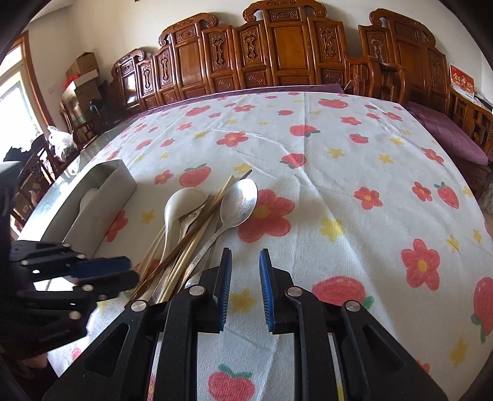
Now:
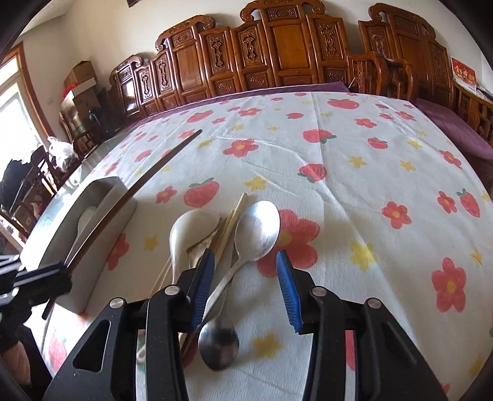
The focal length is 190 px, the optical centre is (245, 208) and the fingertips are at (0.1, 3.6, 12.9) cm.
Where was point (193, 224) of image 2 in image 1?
[185, 199]
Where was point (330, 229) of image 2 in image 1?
[304, 206]
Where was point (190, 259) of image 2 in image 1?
[181, 226]
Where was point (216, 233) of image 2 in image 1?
[205, 206]
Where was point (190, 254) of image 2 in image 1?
[182, 223]
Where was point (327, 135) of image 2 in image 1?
[312, 130]
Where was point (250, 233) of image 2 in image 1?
[233, 205]
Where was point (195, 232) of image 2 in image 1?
[187, 205]
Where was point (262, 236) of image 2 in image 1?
[243, 208]
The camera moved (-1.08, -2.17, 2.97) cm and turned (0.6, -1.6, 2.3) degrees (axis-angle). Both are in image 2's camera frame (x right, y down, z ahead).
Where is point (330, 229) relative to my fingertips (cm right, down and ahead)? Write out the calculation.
Same point in image 1: (304, 206)
Lens distortion: small
With the camera's turn undone = (304, 206) rotated by (-0.6, 1.6, -2.3) degrees = (310, 205)
Disparity in y = 205 - 229 = -24 px
Pixels from centre = 205 - 208 = -3 px
Depth = (focal length · move down - pixels from centre · move ahead) / disparity = (190 · (-2.17) - (-3) · 2.97) / (-24) = (-412.3 - (-8.91)) / (-24) = -403.39 / (-24) = 16.8 cm
Right of the camera ≈ 8.1 cm
Down from the camera ≈ 2.0 cm
From the fingertips = (right, down, depth) - fingertips = (8.1, 2.0, 16.8) - (0.1, 3.6, 12.9) = (8.0, -1.6, 3.9) cm
Between the fingers? no
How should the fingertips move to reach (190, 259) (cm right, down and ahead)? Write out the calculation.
Same point in image 1: (181, 226)
Lens distortion: small
With the camera's turn undone = (181, 226) rotated by (-0.6, 1.6, -2.3) degrees = (188, 230)
Disparity in y = 230 - 259 = -29 px
Pixels from centre = 230 - 208 = 22 px
Depth = (focal length · move down - pixels from centre · move ahead) / disparity = (190 · (-2.17) - 22 · 2.97) / (-29) = (-412.3 - 65.34) / (-29) = -477.64 / (-29) = 16.5 cm
Right of the camera ≈ -5.1 cm
Down from the camera ≈ 4.7 cm
From the fingertips = (right, down, depth) - fingertips = (-5.1, 4.7, 16.5) - (0.1, 3.6, 12.9) = (-5.2, 1.1, 3.6) cm
Between the fingers? no
